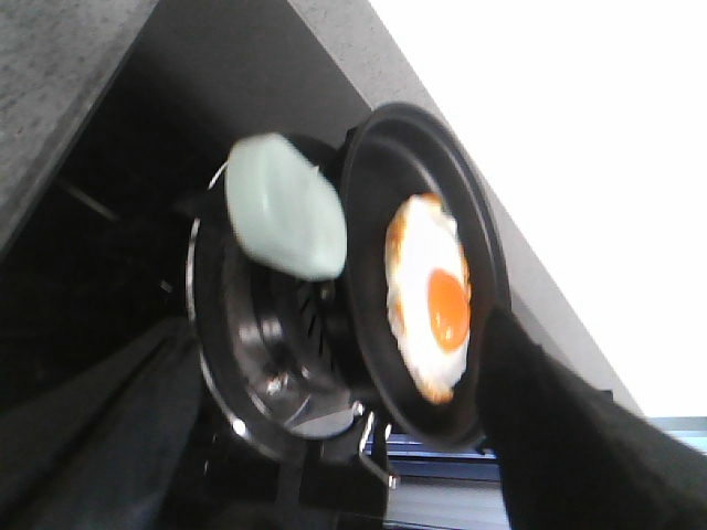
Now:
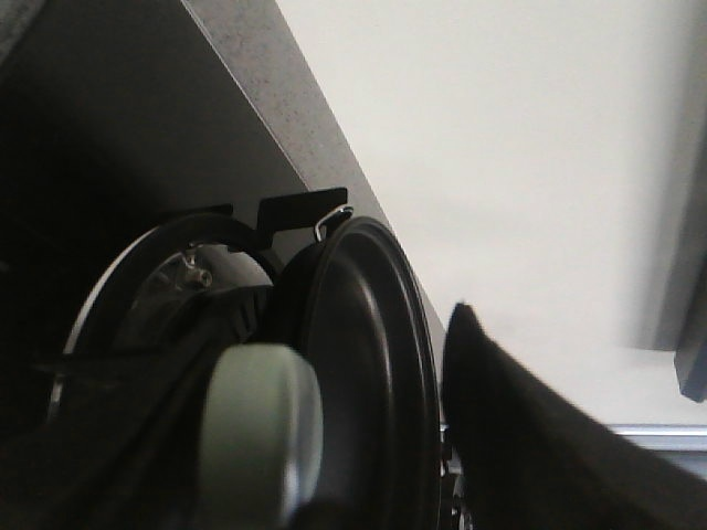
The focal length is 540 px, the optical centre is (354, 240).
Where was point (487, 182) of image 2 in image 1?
[577, 123]
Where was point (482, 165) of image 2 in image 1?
[567, 105]
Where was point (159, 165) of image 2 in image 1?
[261, 98]
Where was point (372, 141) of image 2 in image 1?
[458, 98]
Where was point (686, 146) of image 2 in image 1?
out of view
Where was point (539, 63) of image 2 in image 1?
out of view
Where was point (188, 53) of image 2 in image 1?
[280, 18]
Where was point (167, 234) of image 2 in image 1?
hidden
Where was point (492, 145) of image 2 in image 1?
[573, 82]
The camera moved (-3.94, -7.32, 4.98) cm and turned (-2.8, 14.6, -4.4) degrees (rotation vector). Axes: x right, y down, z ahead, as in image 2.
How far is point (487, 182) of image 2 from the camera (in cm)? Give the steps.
Match in image 1: (577, 123)
Lens distortion: small
With the camera's turn undone = (577, 123) rotated by (2.8, -14.6, 4.4) degrees = (439, 116)
Disparity in y = 116 − 182 = -66 px
Pixels from centre = 116 − 240 = -124 px
Depth = (focal length × move down − pixels from centre × move ahead) / disparity = (540 × (-7.32) − (-124) × 4.98) / (-66) = (-3952.8 − (-617.52)) / (-66) = -3335.28 / (-66) = 50.5 cm
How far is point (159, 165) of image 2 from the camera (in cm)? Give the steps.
Match in image 1: (261, 98)
Lens distortion: small
With the camera's turn undone = (261, 98) rotated by (2.8, -14.6, 4.4) degrees = (121, 44)
Disparity in y = 44 − 165 = -121 px
Pixels from centre = 44 − 240 = -196 px
Depth = (focal length × move down − pixels from centre × move ahead) / disparity = (540 × (-7.32) − (-196) × 4.98) / (-121) = (-3952.8 − (-976.08)) / (-121) = -2976.72 / (-121) = 24.6 cm
